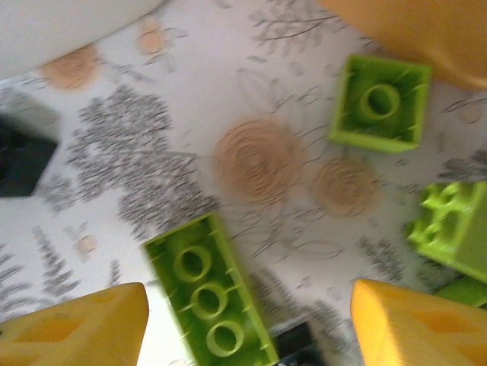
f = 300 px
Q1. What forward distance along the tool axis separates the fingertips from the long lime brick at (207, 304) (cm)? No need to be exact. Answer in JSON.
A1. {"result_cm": 2}

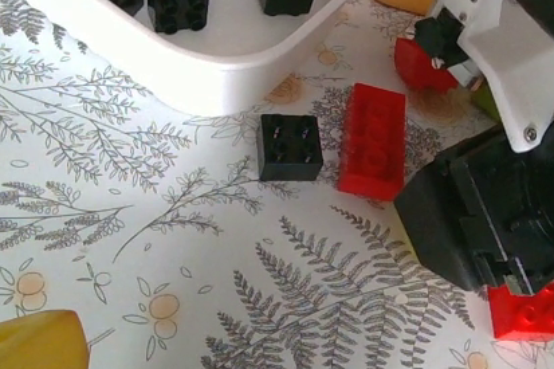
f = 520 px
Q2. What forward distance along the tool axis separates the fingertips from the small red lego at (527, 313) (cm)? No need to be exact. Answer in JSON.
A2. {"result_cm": 13}

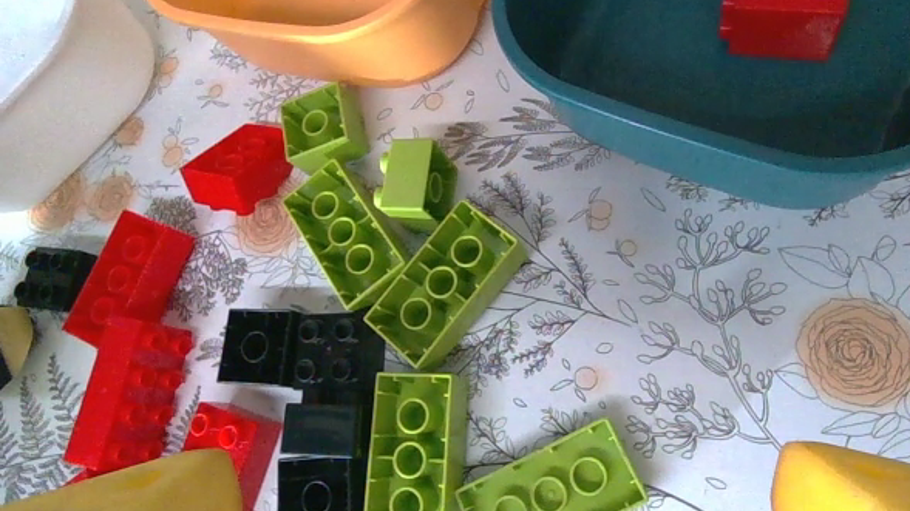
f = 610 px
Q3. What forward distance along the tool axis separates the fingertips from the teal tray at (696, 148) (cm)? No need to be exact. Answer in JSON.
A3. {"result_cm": 11}

